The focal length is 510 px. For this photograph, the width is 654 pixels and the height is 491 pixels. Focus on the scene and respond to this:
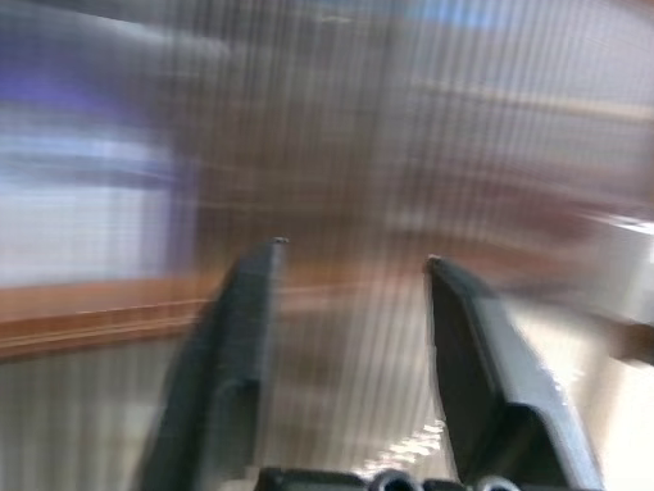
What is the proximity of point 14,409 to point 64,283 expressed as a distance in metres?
0.039

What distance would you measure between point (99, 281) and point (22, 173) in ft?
0.136

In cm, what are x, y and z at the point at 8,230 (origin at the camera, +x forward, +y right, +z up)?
(13.9, -8.9, 0.4)

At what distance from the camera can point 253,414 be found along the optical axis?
74 millimetres

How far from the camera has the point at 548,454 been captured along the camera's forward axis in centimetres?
6.8

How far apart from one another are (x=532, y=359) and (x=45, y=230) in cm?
12.5

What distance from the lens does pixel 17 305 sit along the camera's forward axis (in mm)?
137

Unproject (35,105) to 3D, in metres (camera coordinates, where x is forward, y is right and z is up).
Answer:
(0.159, -0.094, 0.045)

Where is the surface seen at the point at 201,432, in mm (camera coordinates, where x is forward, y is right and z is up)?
(63, -15, -23)

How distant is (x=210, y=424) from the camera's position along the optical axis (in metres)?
0.064

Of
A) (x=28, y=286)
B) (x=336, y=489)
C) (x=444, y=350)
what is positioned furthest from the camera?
(x=28, y=286)

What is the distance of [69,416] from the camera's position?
151mm

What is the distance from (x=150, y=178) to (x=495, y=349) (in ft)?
0.357

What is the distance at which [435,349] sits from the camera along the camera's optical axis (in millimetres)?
97

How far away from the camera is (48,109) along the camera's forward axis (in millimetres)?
160

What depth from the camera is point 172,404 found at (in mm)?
68

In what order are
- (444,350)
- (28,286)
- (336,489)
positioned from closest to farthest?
(336,489), (444,350), (28,286)

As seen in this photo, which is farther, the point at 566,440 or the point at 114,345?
the point at 114,345

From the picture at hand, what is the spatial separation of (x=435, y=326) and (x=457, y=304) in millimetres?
10

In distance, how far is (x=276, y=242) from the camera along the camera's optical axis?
108mm

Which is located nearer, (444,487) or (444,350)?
(444,487)

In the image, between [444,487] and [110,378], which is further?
[110,378]

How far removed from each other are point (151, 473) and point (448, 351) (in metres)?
0.053
